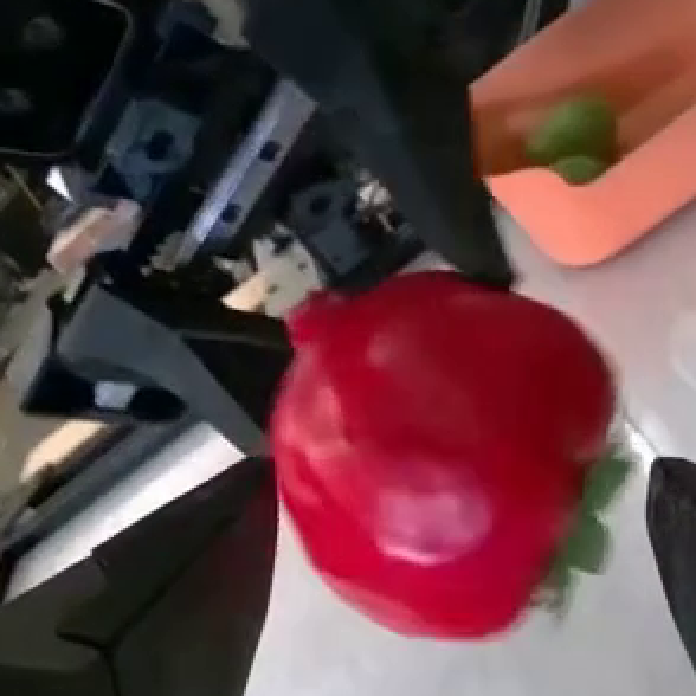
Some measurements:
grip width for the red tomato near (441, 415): 2 in
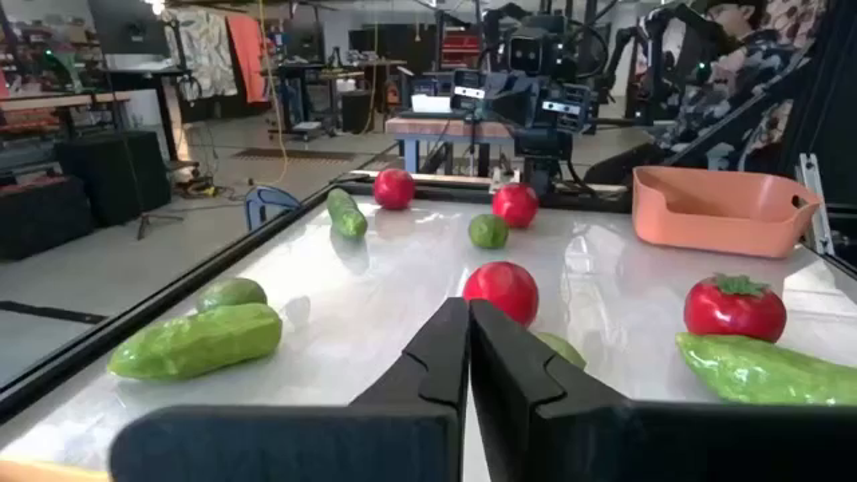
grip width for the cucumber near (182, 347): 2 in
